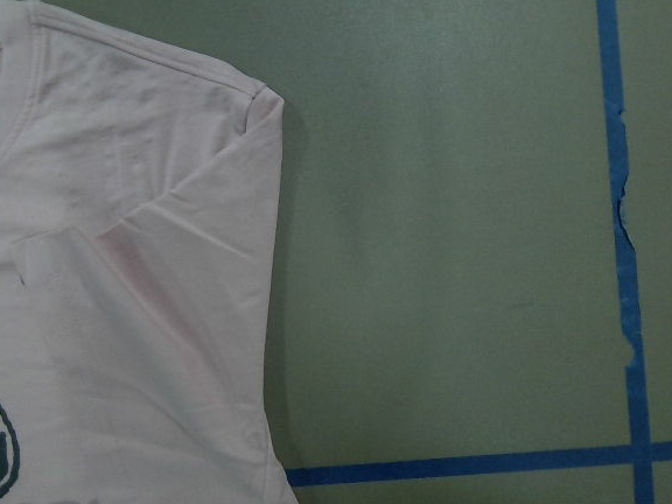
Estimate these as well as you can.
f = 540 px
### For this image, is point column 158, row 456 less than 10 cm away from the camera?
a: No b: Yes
a: No

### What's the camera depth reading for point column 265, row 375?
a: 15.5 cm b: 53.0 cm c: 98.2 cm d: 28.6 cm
d: 28.6 cm

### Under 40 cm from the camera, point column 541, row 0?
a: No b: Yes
b: Yes

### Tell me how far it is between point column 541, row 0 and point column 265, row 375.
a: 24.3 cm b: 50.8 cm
a: 24.3 cm

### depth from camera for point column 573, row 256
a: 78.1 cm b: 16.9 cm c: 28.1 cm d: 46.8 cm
c: 28.1 cm

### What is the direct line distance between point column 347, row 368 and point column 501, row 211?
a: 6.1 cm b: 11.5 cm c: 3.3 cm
b: 11.5 cm

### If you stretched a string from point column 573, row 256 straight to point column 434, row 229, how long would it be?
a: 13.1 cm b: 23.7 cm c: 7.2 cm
c: 7.2 cm

